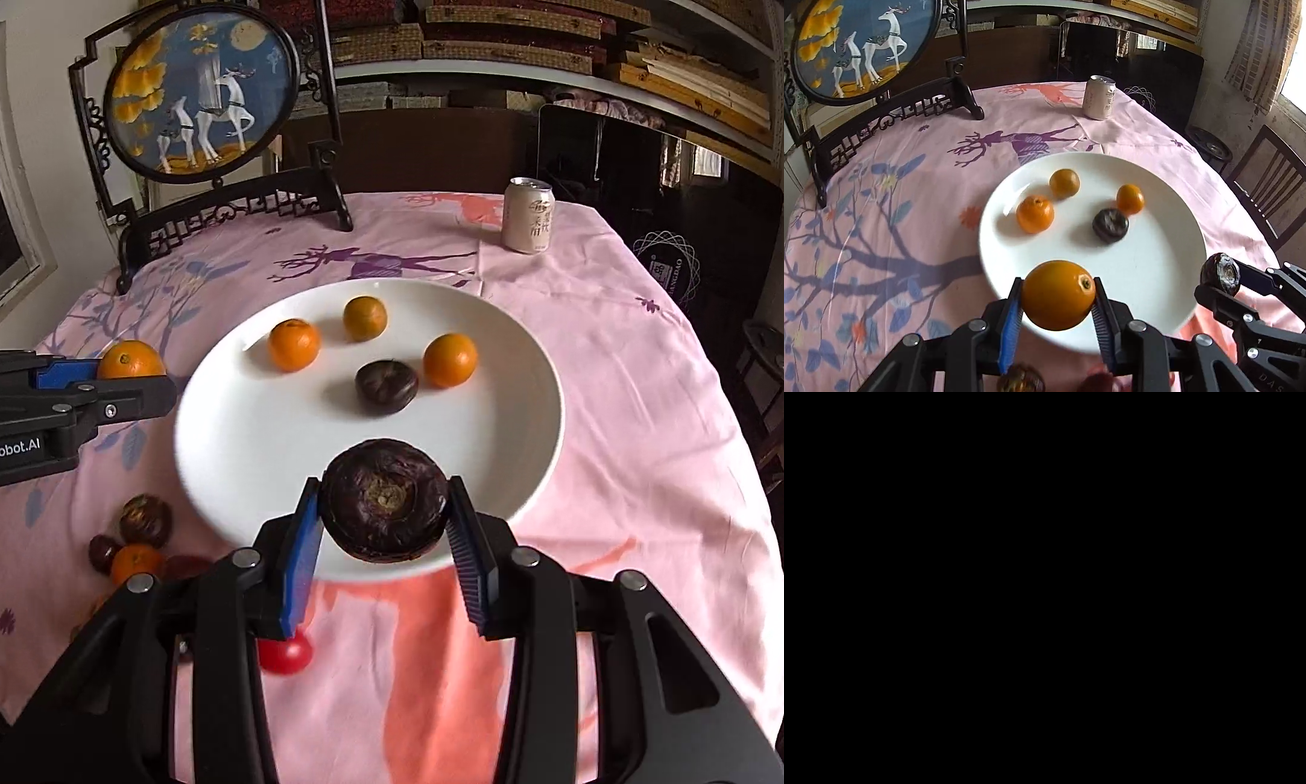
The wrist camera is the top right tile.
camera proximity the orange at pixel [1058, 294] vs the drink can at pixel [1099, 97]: orange
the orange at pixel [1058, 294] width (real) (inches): 1.4
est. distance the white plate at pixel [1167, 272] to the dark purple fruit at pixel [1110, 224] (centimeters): 8.8
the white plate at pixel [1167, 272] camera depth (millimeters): 234
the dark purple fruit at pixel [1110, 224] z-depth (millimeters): 240
